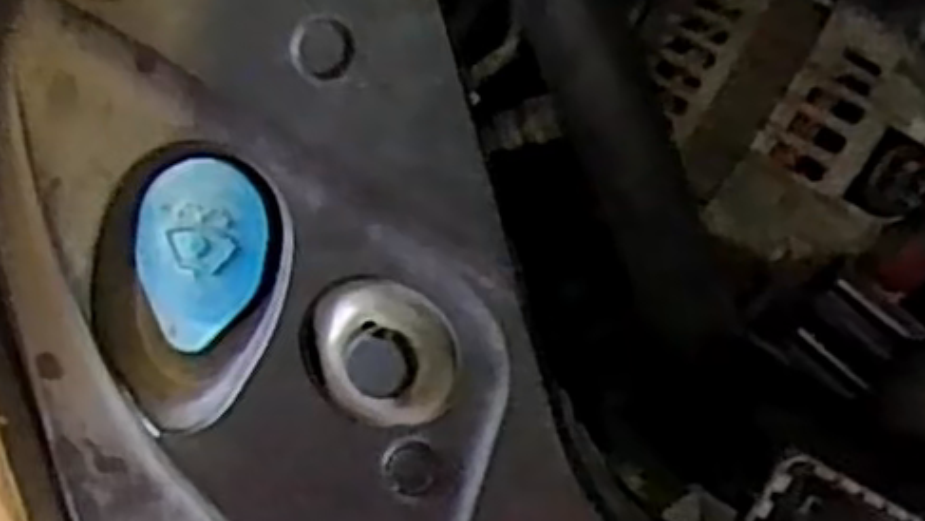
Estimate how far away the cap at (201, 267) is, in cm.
40.4
